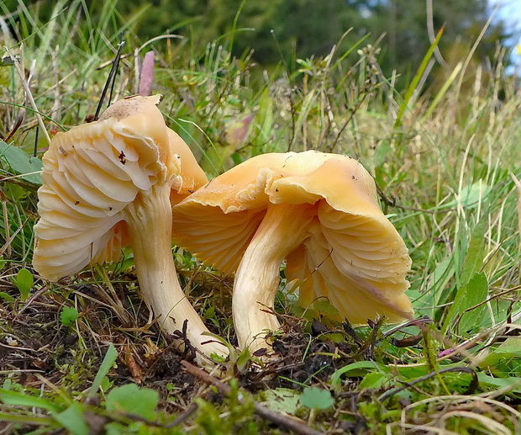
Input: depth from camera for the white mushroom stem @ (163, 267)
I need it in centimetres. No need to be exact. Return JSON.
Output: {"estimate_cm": 20}
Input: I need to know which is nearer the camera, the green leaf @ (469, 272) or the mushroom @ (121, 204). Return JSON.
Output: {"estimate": "mushroom"}
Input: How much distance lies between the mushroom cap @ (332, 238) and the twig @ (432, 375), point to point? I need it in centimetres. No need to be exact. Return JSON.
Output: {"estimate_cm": 5}
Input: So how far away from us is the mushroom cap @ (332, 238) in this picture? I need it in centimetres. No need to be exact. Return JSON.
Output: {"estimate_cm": 21}
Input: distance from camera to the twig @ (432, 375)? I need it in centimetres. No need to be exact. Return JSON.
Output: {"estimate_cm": 17}
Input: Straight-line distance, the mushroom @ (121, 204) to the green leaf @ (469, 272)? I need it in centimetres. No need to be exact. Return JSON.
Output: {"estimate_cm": 12}
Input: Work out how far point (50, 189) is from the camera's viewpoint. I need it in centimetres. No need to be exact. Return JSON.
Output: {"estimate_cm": 18}
